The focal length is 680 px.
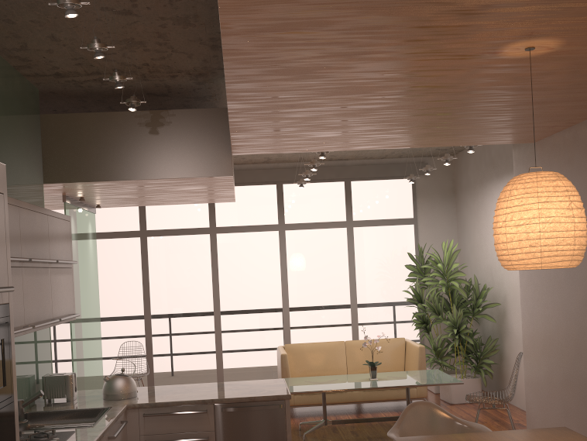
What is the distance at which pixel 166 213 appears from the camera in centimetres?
1006

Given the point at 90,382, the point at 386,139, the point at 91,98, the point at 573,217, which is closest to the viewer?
the point at 573,217

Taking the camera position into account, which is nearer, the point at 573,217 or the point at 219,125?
the point at 573,217

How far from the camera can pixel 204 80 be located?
18.7 ft

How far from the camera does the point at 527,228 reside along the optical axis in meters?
3.06

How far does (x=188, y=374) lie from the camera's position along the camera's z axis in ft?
32.5

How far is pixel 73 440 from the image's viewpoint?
12.5ft

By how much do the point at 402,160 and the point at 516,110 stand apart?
18.9 ft

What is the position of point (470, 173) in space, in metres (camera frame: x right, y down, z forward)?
(2.48, -0.66, 9.71)

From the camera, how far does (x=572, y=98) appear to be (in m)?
4.35

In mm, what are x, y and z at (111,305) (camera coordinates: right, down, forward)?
(-2662, 1248, 9901)

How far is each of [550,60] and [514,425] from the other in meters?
5.02

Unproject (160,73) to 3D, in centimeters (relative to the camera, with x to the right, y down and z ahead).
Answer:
(-104, -115, 542)

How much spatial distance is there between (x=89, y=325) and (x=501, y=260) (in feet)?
16.6

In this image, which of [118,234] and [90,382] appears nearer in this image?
[90,382]

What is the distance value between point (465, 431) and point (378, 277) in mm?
5724

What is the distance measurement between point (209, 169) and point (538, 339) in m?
3.20

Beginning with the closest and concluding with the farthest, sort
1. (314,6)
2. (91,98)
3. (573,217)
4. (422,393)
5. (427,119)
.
(314,6) → (573,217) → (427,119) → (91,98) → (422,393)

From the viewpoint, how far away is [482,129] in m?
5.24

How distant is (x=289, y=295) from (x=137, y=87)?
16.4 feet

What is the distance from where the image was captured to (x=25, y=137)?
5227mm

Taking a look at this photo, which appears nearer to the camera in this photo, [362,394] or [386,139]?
[386,139]

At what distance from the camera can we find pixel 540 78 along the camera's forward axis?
12.6 ft
